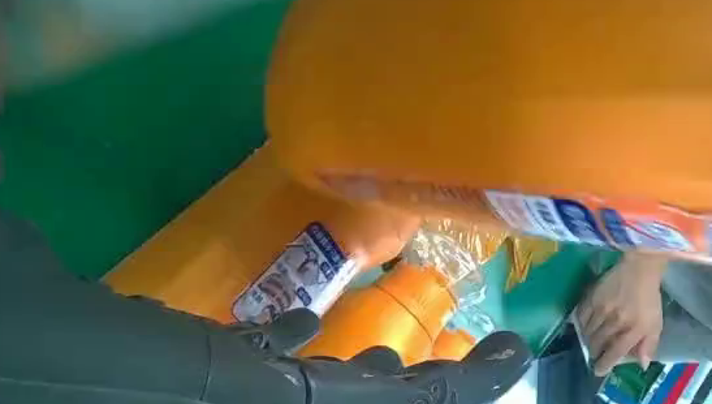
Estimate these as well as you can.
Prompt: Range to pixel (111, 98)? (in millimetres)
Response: around 214 mm

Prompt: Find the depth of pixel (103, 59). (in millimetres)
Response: around 206 mm

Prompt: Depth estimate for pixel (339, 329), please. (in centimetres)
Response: around 32.1 cm

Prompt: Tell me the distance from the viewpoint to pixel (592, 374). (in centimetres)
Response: around 76.8 cm

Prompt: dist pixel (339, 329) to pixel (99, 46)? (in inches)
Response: around 7.5 in

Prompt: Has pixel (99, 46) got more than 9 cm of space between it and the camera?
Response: yes

